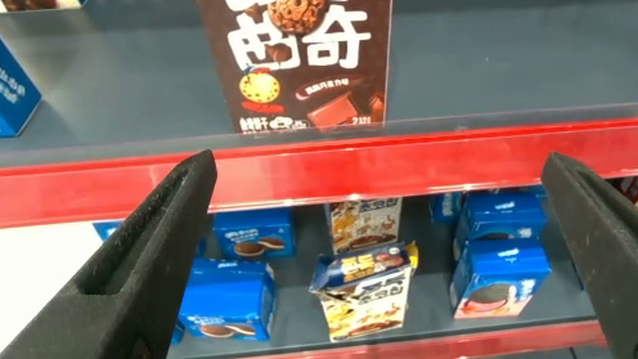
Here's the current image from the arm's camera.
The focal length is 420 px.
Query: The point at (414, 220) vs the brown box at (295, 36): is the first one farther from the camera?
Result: Yes.
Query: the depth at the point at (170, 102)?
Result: Around 28.6cm.
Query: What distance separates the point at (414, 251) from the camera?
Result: Around 49.0cm.
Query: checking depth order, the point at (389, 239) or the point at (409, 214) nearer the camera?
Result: The point at (389, 239).
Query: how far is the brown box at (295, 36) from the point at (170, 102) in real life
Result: Around 11.6cm.
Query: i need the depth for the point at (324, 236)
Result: Around 68.7cm.
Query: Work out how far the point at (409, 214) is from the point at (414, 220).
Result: Around 1.4cm.
